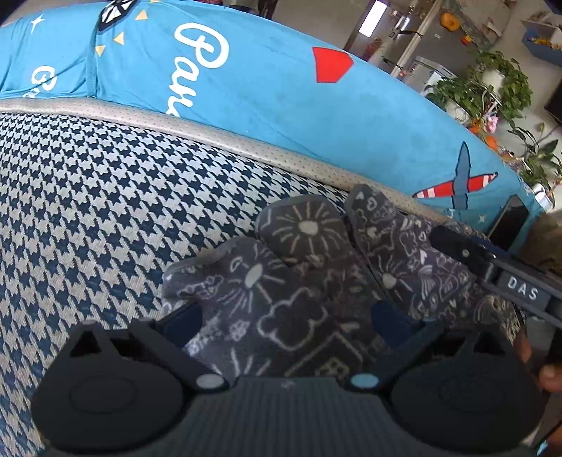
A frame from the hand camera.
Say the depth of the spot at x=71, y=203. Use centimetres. Somewhere near 19cm.
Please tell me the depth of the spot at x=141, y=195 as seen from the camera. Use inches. 9in.
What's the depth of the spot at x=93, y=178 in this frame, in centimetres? 21cm.
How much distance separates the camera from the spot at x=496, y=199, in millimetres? The spot at x=496, y=199 sits about 408mm away.
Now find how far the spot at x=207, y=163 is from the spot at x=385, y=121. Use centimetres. Around 25cm.
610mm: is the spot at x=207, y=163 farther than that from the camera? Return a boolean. False
